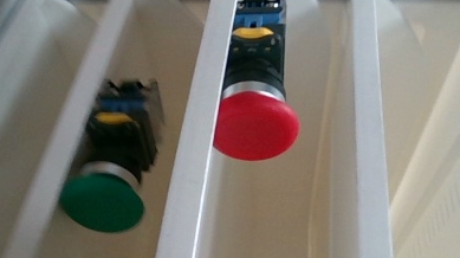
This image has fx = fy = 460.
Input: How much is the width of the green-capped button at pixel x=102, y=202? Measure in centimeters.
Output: Maybe 3.8 cm.
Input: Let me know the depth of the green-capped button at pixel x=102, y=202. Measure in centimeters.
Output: Estimated at 20.9 cm.
